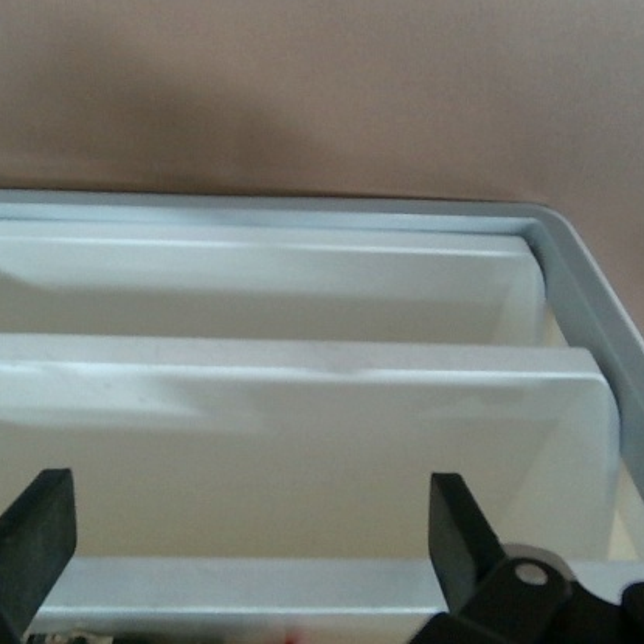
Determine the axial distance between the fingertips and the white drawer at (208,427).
0.04 m
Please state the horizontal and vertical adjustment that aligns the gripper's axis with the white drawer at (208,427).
Left 0.02 m, up 0.01 m
